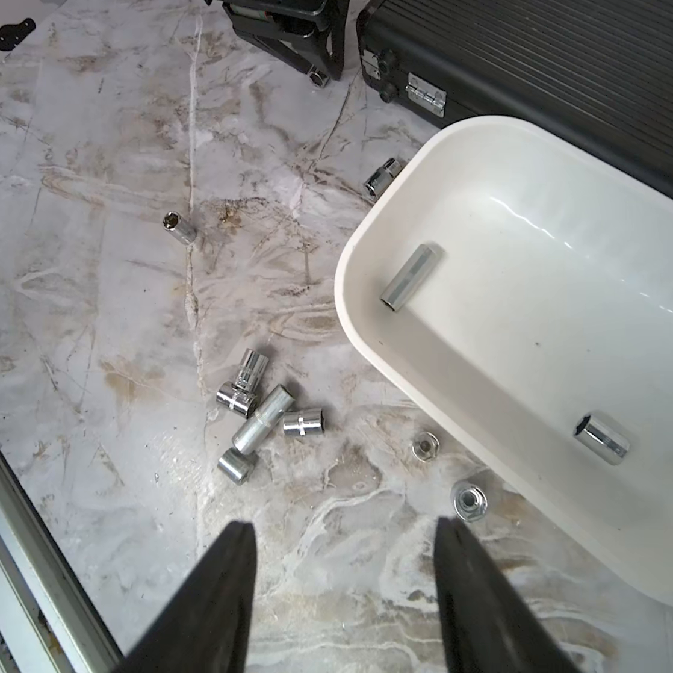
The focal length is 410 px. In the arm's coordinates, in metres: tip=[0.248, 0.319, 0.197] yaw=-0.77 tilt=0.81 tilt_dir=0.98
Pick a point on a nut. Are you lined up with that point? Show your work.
Nut: at (468, 500)
Going straight down, the gripper lands at: (397, 488)
Gap right in the image ≈ 0.044 m
Gap up in the image ≈ -0.005 m
Image right, in the arm's axes = (cos(yaw), sin(yaw)) = (cos(-0.77), sin(-0.77)) = (0.718, -0.696)
Image up, in the arm's axes = (-sin(yaw), cos(yaw)) = (0.696, 0.718)
Move = gap right × image right + gap up × image up = 0.044 × (0.718, -0.696) + (-0.005) × (0.696, 0.718) = (0.028, -0.034) m
Target = tip + move = (0.248, 0.319) + (0.028, -0.034) = (0.276, 0.285) m
Length of the move = √(0.028² + (-0.034)²) = 0.044 m
Lined up (within 0.02 m)? 0.044 ≥ 0.02, so no
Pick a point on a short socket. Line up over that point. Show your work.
Short socket: at (602, 438)
Going straight down, the gripper lands at: (397, 488)
Gap right in the image ≈ 0.121 m
Gap up in the image ≈ 0.029 m
Image right, in the arm's axes = (cos(yaw), sin(yaw)) = (cos(-0.77), sin(-0.77)) = (0.718, -0.696)
Image up, in the arm's axes = (-sin(yaw), cos(yaw)) = (0.696, 0.718)
Move = gap right × image right + gap up × image up = 0.121 × (0.718, -0.696) + 0.029 × (0.696, 0.718) = (0.107, -0.063) m
Target = tip + move = (0.248, 0.319) + (0.107, -0.063) = (0.355, 0.256) m
Length of the move = √(0.107² + (-0.063)²) = 0.124 m
Lined up already (within 0.02 m)? 0.124 ≥ 0.02, so no
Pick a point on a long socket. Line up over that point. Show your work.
Long socket: at (410, 278)
Going straight down, the gripper lands at: (397, 488)
Gap right in the image ≈ 0.014 m
Gap up in the image ≈ 0.131 m
Image right, in the arm's axes = (cos(yaw), sin(yaw)) = (cos(-0.77), sin(-0.77)) = (0.718, -0.696)
Image up, in the arm's axes = (-sin(yaw), cos(yaw)) = (0.696, 0.718)
Move = gap right × image right + gap up × image up = 0.014 × (0.718, -0.696) + 0.131 × (0.696, 0.718) = (0.101, 0.084) m
Target = tip + move = (0.248, 0.319) + (0.101, 0.084) = (0.349, 0.403) m
Length of the move = √(0.101² + 0.084²) = 0.131 m
Lined up already (within 0.02 m)? 0.131 ≥ 0.02, so no
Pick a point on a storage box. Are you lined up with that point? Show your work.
Storage box: at (589, 327)
Going straight down, the gripper lands at: (397, 488)
Gap right in the image ≈ 0.129 m
Gap up in the image ≈ 0.094 m
Image right, in the arm's axes = (cos(yaw), sin(yaw)) = (cos(-0.77), sin(-0.77)) = (0.718, -0.696)
Image up, in the arm's axes = (-sin(yaw), cos(yaw)) = (0.696, 0.718)
Move = gap right × image right + gap up × image up = 0.129 × (0.718, -0.696) + 0.094 × (0.696, 0.718) = (0.158, -0.022) m
Target = tip + move = (0.248, 0.319) + (0.158, -0.022) = (0.406, 0.297) m
Length of the move = √(0.158² + (-0.022)²) = 0.160 m
Lined up (within 0.02 m)? 0.160 ≥ 0.02, so no
